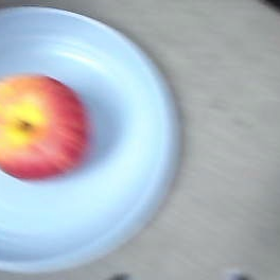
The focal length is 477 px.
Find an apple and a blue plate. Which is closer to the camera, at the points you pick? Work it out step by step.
Apple: pixel (32, 126), depth ≈ 31.2 cm
Blue plate: pixel (112, 184), depth ≈ 37.4 cm
Comparison: 31.2 < 37.4
Closer: apple
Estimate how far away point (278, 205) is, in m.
0.39
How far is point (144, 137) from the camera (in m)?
0.38
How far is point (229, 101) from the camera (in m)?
0.40
